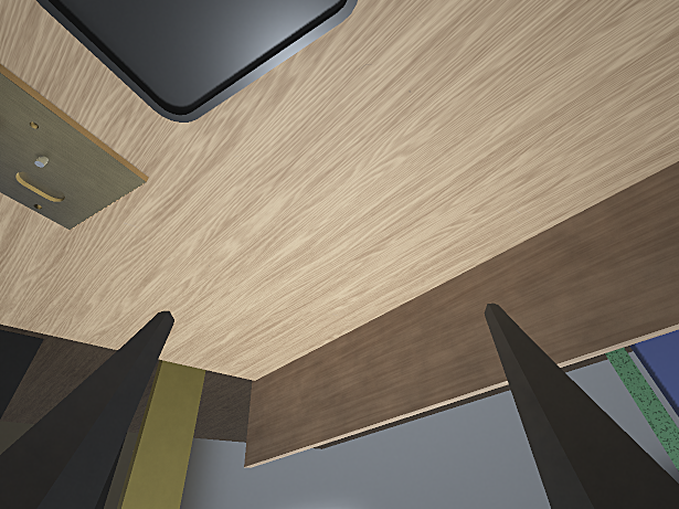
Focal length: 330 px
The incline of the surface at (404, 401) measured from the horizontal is 90 deg.
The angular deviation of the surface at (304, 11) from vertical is 90 deg.
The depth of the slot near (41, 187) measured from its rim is 0.2 inches.
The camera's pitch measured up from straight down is 51 deg.
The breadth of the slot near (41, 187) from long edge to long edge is 0.9 inches.
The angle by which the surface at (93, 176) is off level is 0 deg.
